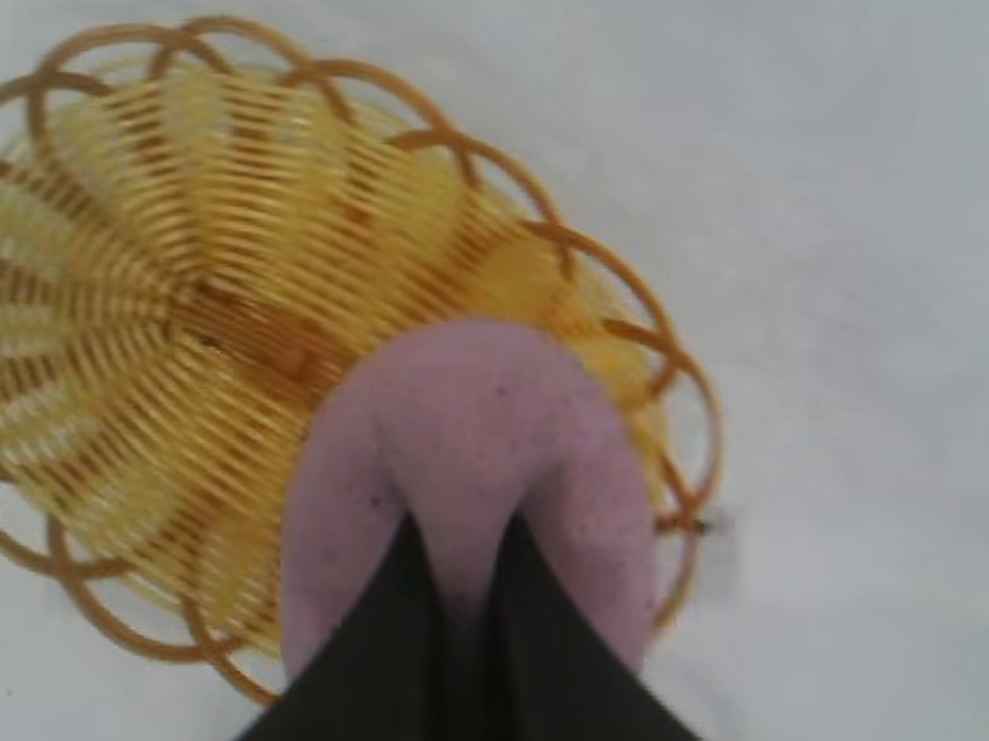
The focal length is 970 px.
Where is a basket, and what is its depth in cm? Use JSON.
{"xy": [203, 226], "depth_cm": 22.8}
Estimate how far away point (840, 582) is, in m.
0.247
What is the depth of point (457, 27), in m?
0.243
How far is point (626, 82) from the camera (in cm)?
24.7
